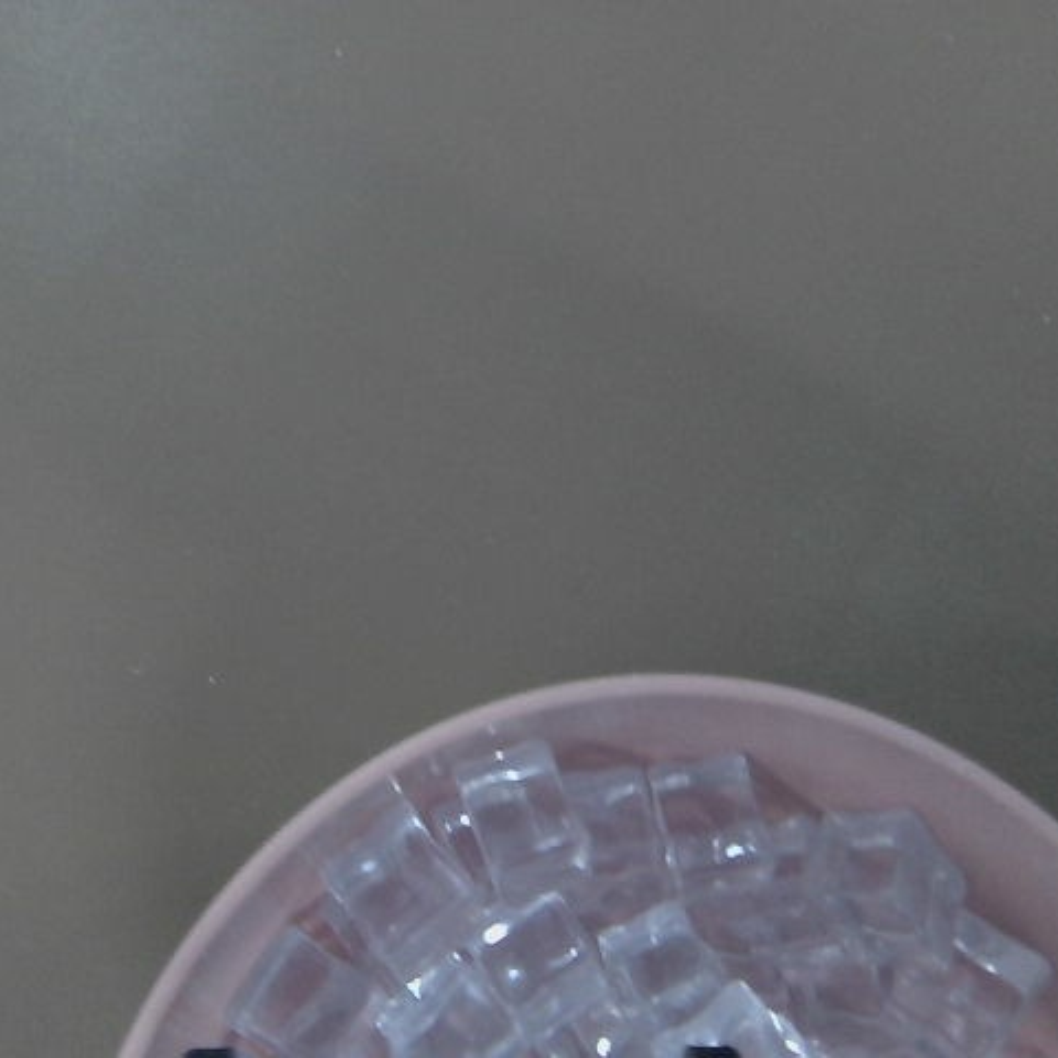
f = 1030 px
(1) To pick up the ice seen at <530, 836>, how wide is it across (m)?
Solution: 0.020 metres, roughly.
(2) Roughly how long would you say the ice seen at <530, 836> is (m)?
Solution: Around 0.029 metres long.
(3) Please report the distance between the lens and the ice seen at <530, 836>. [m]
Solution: 0.210 metres, roughly.
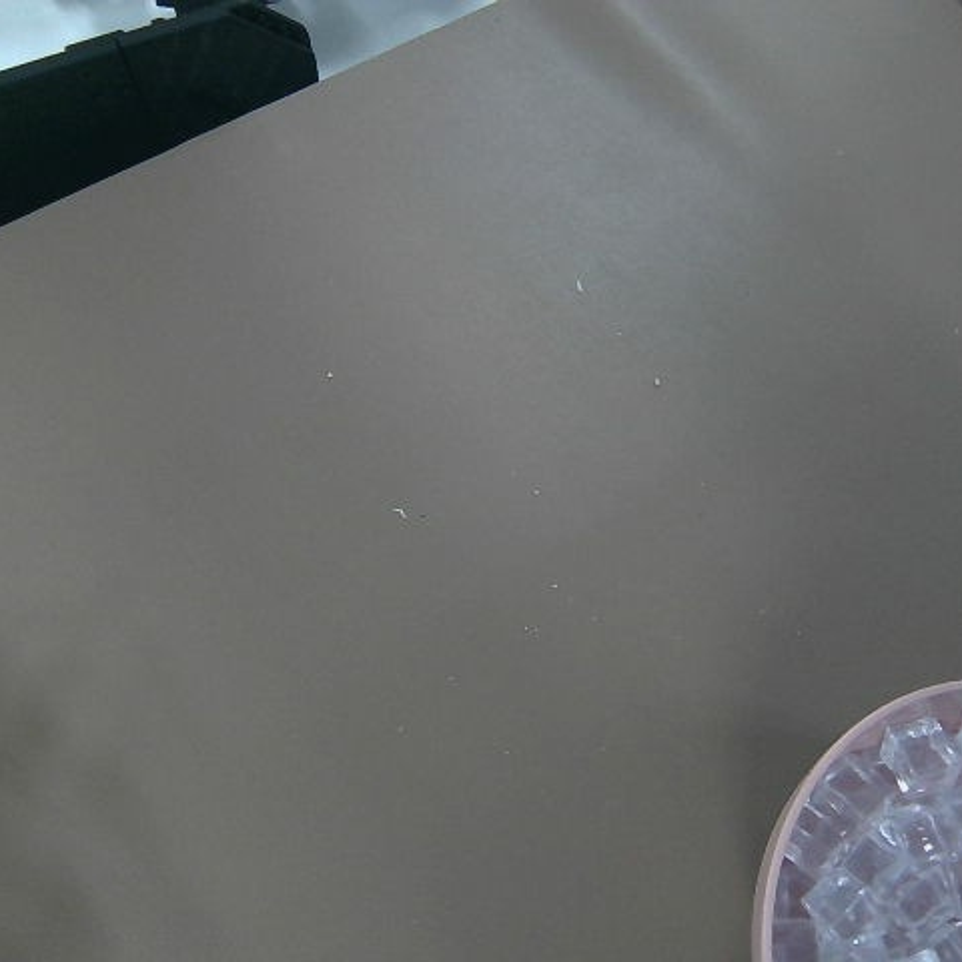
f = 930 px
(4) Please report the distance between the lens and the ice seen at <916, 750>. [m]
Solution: 0.370 metres, roughly.
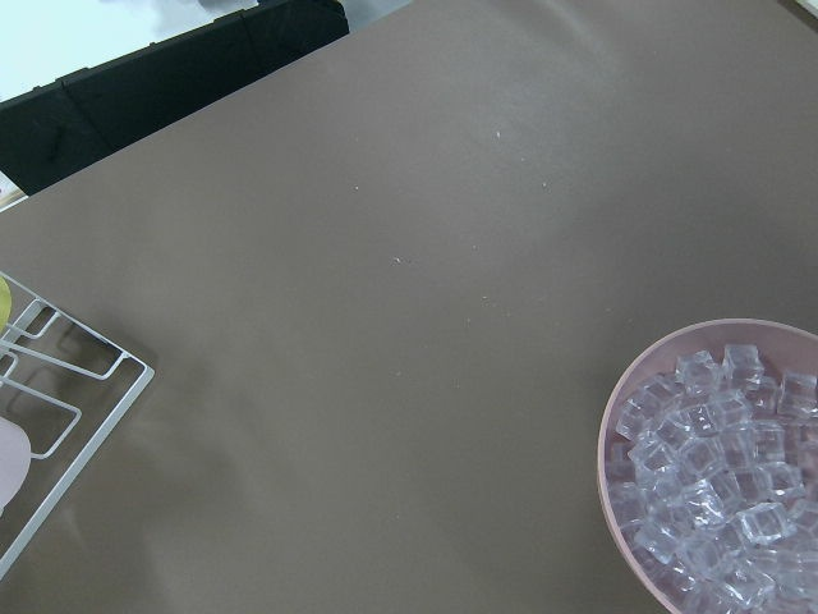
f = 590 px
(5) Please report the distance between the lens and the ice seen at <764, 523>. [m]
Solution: 0.369 metres, roughly.
